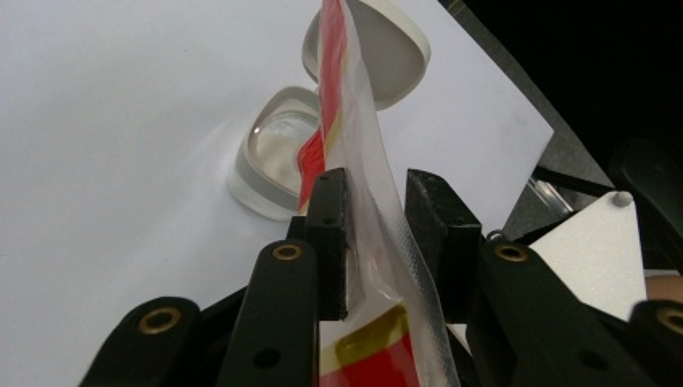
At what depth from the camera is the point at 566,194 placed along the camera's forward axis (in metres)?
1.414

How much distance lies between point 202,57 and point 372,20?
7.89 inches

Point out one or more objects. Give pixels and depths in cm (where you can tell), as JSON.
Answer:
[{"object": "bag", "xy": [355, 121]}, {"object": "jar", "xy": [277, 149], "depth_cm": 25.6}]

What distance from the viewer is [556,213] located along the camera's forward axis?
1395 mm

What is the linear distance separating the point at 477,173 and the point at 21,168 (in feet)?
1.429

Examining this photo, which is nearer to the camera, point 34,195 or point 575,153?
point 34,195

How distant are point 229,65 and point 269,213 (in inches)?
5.82

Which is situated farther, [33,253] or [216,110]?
[216,110]

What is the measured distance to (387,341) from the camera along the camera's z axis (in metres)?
0.084

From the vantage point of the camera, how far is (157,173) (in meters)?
0.290

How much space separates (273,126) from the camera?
0.254 m

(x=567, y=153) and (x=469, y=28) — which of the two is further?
(x=567, y=153)

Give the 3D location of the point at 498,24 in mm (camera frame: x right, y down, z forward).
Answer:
(516, -554, 1141)

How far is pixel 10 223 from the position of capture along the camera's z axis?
246 millimetres

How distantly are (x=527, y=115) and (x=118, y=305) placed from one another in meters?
0.513

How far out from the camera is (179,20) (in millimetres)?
323

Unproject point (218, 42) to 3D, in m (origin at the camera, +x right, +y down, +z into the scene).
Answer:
(-0.118, -0.144, 0.333)

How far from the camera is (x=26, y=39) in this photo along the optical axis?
0.896ft
